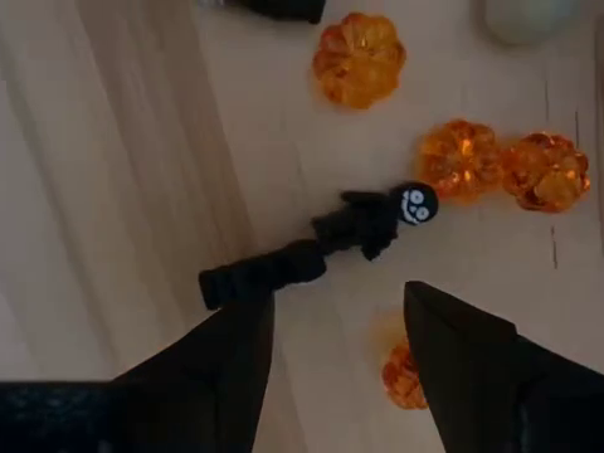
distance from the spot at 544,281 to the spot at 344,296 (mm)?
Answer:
Best guess: 64 millimeters.
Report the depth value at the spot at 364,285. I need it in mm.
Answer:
It's 122 millimeters away.
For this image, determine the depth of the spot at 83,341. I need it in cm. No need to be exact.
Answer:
12 centimeters from the camera.
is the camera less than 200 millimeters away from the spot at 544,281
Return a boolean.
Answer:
true
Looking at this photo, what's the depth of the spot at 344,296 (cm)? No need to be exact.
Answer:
I'd estimate 12 centimeters.
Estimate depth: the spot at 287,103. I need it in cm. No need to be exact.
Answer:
It's roughly 11 centimeters from the lens.
